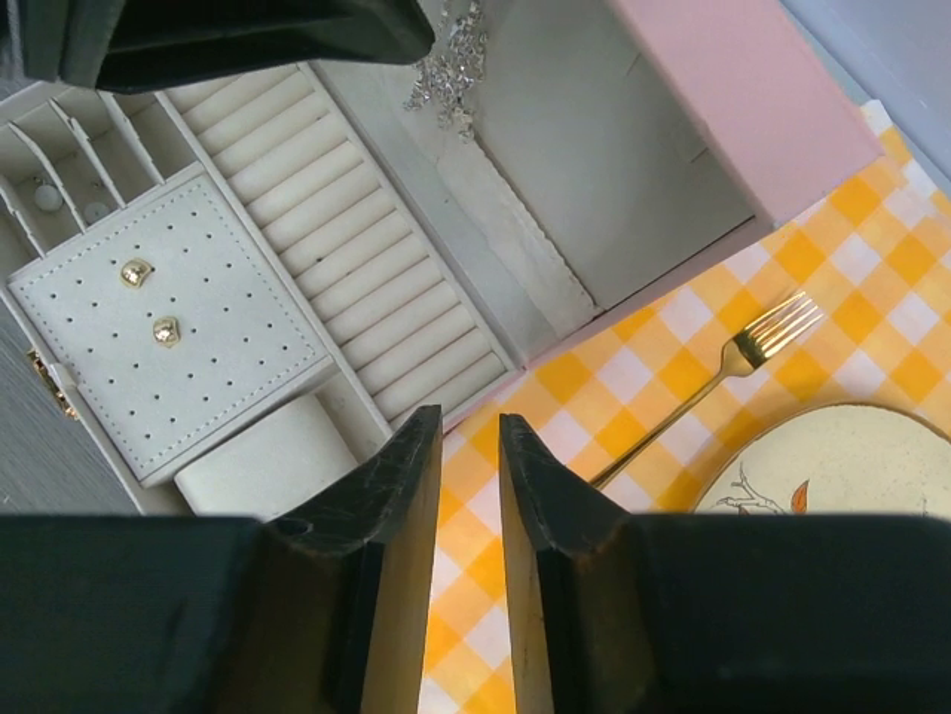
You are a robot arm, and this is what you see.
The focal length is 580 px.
How far would the fingers have to move in a straight line to touch the gold fork @ (758, 342) in cm? Leave out the unit. 25.8
How far would the fingers have to move in a straight line to touch the pale plate @ (843, 457) in cm? Leave out the unit. 28.6
